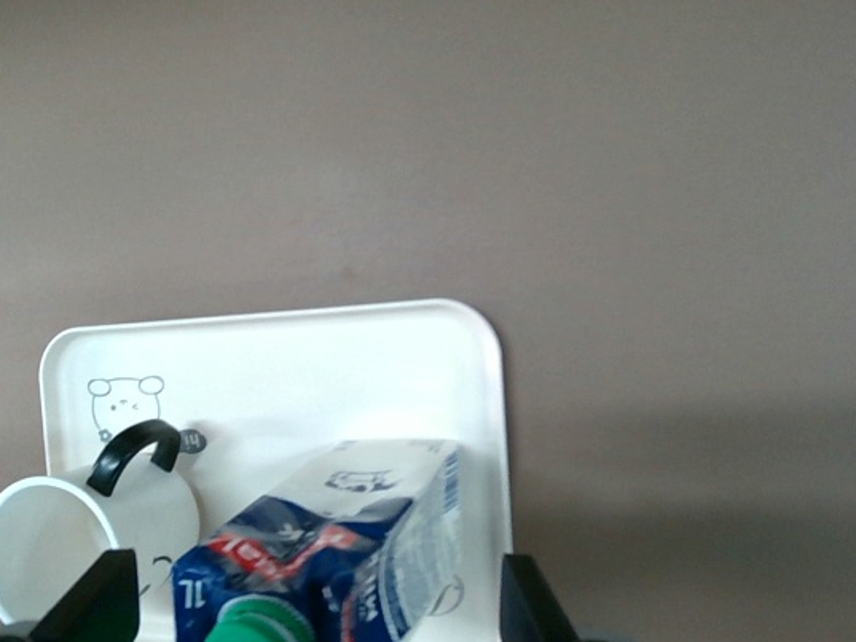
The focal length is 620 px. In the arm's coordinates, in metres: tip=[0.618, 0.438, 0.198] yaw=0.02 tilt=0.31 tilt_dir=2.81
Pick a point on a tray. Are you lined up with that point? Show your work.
Tray: at (274, 386)
Going straight down, the gripper lands at: (419, 471)
Gap right in the image ≈ -0.103 m
Gap up in the image ≈ 0.034 m
Image right, in the arm's axes = (cos(yaw), sin(yaw)) = (cos(0.02), sin(0.02)) = (1.000, 0.020)
Image up, in the arm's axes = (-sin(yaw), cos(yaw)) = (-0.020, 1.000)
Move = gap right × image right + gap up × image up = -0.103 × (1.000, 0.020) + 0.034 × (-0.020, 1.000) = (-0.104, 0.032) m
New position = tip + move = (0.618, 0.438) + (-0.104, 0.032) = (0.514, 0.470) m
Distance to move = √((-0.104)² + 0.032²) = 0.109 m
Lined up (within 0.02 m)? 0.109 ≥ 0.02, so no
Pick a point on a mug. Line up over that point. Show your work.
Mug: at (45, 529)
Going straight down, the gripper lands at: (419, 471)
Gap right in the image ≈ -0.234 m
Gap up in the image ≈ -0.050 m
Image right, in the arm's axes = (cos(yaw), sin(yaw)) = (cos(0.02), sin(0.02)) = (1.000, 0.020)
Image up, in the arm's axes = (-sin(yaw), cos(yaw)) = (-0.020, 1.000)
Move = gap right × image right + gap up × image up = -0.234 × (1.000, 0.020) + (-0.050) × (-0.020, 1.000) = (-0.233, -0.055) m
New position = tip + move = (0.618, 0.438) + (-0.233, -0.055) = (0.385, 0.383) m
Distance to move = √((-0.233)² + (-0.055)²) = 0.239 m
Lined up before moving (within 0.02 m)? 0.239 ≥ 0.02, so no
